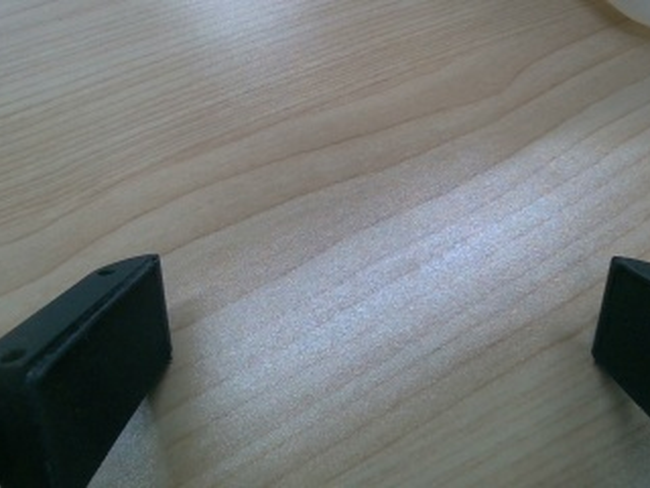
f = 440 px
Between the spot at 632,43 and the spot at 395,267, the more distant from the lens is the spot at 632,43.
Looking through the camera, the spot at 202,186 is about 0.121 m away.
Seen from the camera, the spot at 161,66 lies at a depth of 0.142 m.
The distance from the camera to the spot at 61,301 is 0.069 m.
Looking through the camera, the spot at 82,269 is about 0.111 m away.
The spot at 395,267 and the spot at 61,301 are 0.069 m apart.
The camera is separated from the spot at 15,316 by 0.107 m.
